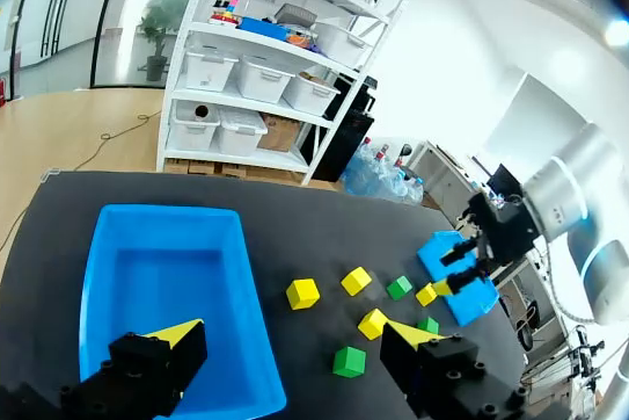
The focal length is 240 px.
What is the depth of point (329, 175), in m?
2.06
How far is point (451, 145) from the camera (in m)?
2.76
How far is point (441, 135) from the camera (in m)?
2.59
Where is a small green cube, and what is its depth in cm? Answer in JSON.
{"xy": [429, 325], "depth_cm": 35.4}
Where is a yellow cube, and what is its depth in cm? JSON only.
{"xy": [302, 294], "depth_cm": 30.6}
